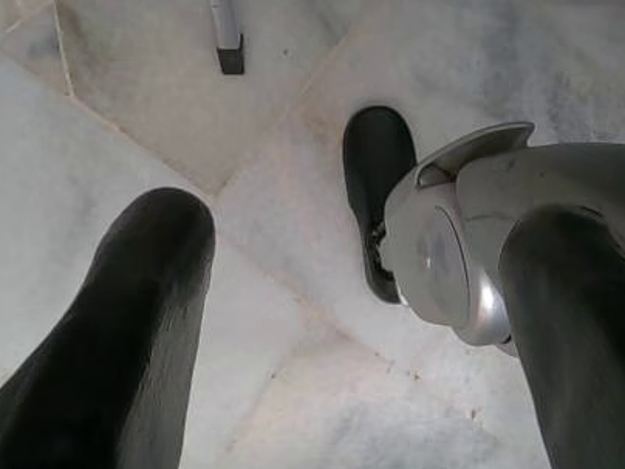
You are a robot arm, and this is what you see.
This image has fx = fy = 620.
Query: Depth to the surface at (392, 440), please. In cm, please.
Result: Maybe 66.0 cm.
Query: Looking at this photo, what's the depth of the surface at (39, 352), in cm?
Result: 6.6 cm.
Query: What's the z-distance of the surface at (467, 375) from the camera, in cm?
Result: Close to 63.9 cm.
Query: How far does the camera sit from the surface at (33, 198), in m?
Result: 0.604 m, roughly.
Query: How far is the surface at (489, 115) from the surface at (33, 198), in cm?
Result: Best guess: 44.8 cm.
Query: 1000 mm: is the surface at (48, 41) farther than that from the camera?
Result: No
